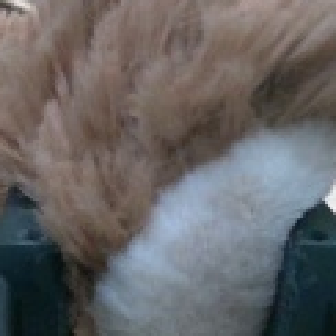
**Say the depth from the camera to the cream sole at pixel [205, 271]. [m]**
Somewhere near 0.081 m.

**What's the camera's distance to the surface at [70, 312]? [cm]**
8.5 cm.

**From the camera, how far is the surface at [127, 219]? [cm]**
Around 8.1 cm.

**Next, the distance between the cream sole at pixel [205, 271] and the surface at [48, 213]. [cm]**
Straight line: 2.3 cm.

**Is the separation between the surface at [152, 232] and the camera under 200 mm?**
Yes.

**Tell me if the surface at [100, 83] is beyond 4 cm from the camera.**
Yes.

